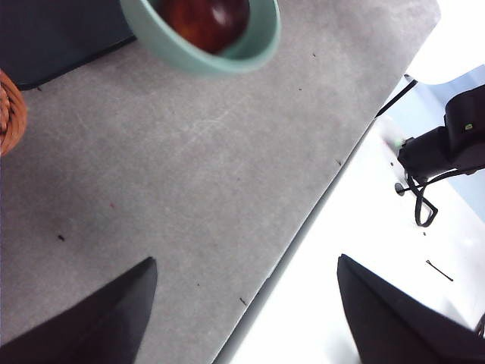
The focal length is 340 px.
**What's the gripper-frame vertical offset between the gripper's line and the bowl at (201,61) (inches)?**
up: 2.6

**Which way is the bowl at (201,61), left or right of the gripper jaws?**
left

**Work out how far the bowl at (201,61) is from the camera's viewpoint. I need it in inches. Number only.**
9.4

